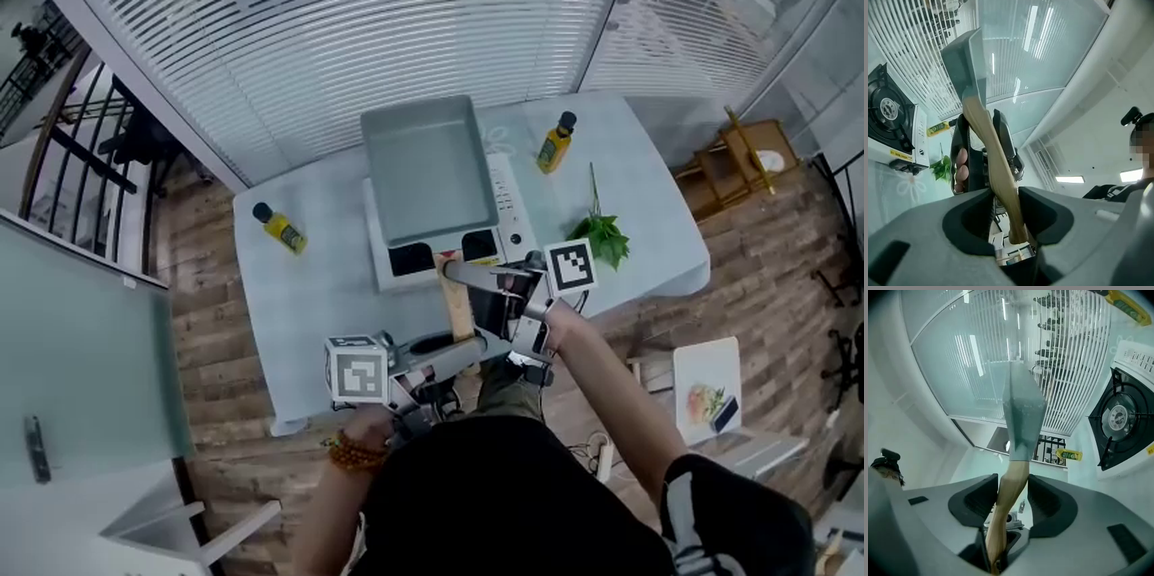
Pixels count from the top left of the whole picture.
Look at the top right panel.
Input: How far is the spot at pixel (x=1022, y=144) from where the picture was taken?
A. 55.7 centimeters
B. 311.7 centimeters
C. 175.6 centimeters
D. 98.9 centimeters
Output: B
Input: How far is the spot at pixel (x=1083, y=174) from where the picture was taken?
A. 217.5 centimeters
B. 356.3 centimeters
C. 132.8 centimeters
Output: A
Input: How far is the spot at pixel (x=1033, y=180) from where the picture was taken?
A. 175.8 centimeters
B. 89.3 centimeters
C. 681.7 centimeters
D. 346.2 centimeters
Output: D
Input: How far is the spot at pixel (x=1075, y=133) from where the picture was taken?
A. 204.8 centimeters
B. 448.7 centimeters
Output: A
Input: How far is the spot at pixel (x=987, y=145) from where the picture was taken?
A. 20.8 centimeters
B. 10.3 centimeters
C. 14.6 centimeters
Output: B
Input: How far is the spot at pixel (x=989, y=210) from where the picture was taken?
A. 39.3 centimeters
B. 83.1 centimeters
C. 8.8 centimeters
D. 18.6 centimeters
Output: C
